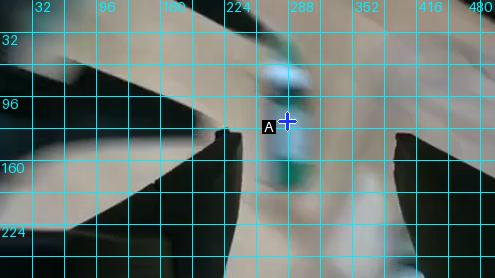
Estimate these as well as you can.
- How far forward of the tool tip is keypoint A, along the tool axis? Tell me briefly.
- Close to 21.4 centimetres.
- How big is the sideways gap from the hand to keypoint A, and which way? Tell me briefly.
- 0.3 centimetres left.
